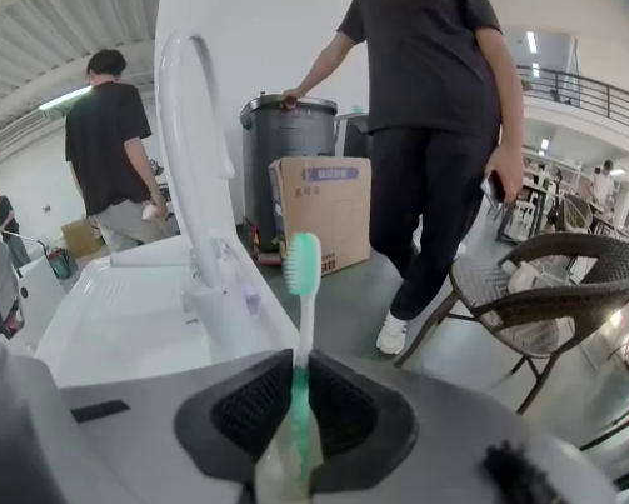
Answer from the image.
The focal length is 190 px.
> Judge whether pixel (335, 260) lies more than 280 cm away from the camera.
no
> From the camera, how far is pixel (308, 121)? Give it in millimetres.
~945 mm
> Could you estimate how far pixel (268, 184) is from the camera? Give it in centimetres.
~101.0 cm
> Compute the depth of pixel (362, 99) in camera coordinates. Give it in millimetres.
~1453 mm
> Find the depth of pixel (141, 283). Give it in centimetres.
~30.9 cm
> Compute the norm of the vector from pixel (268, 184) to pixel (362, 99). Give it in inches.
~52.1 in
